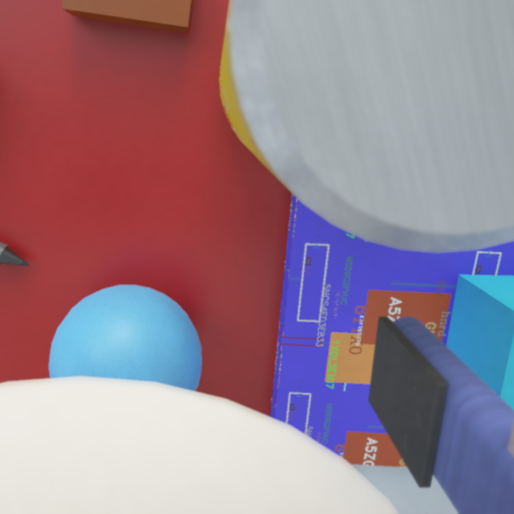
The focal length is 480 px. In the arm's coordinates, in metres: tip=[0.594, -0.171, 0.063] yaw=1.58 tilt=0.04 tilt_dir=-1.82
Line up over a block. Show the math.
Block: pixel (500, 335)
Spot straight below the gripper: (178, 260)
Offset right in the image ≈ 0.108 m
Offset up in the image ≈ -0.010 m
Image right, in the arm's axes = (cos(yaw), sin(yaw)) = (cos(1.58), sin(1.58)) = (-0.009, 1.000)
Image up, in the arm's axes = (-sin(yaw), cos(yaw)) = (-1.000, -0.009)
Move = offset right × image right + offset up × image up = 0.108 × (-0.009, 1.000) + (-0.010) × (-1.000, -0.009) = (0.009, 0.108) m
Goal = tip + move = (0.594, -0.171) + (0.009, 0.108) = (0.603, -0.063) m
Length of the move = √(0.009² + 0.108²) = 0.108 m
Lined up already (within 0.02 m)? 0.108 ≥ 0.02, so no
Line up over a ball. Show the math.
Ball: pixel (128, 340)
Spot straight below the gripper: (178, 260)
Offset right in the image ≈ -0.014 m
Offset up in the image ≈ -0.012 m
Image right, in the arm's axes = (cos(yaw), sin(yaw)) = (cos(1.58), sin(1.58)) = (-0.009, 1.000)
Image up, in the arm's axes = (-sin(yaw), cos(yaw)) = (-1.000, -0.009)
Move = offset right × image right + offset up × image up = -0.014 × (-0.009, 1.000) + (-0.012) × (-1.000, -0.009) = (0.012, -0.014) m
Goal = tip + move = (0.594, -0.171) + (0.012, -0.014) = (0.606, -0.185) m
Length of the move = √(0.012² + (-0.014)²) = 0.018 m
Lined up already (within 0.02 m)? 0.018 < 0.02, so yes
